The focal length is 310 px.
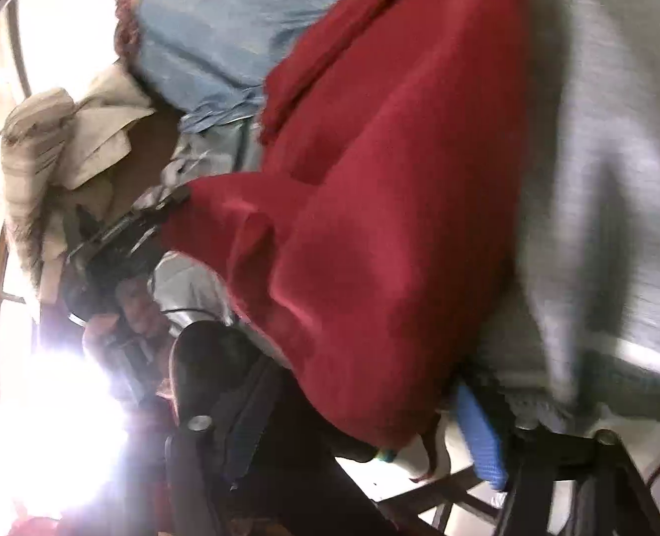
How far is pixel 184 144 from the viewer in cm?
64.5

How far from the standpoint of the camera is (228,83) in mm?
538

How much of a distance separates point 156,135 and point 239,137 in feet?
1.028

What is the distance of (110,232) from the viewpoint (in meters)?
0.234

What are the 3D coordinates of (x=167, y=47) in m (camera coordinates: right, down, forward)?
(-0.378, -0.493, 0.482)

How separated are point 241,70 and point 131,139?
1.167 ft

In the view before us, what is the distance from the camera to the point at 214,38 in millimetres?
445

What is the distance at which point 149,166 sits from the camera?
65.5 cm

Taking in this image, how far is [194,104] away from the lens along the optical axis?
1.995 ft

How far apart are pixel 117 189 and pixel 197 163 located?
0.265m

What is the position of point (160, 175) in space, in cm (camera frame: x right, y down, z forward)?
(-44.0, -23.7, 67.6)

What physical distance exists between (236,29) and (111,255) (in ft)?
1.541

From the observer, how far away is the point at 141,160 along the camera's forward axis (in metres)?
0.641

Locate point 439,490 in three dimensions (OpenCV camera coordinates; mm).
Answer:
(158, 335, 349)

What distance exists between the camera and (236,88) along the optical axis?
21.72 inches

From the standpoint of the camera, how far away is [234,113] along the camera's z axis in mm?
562
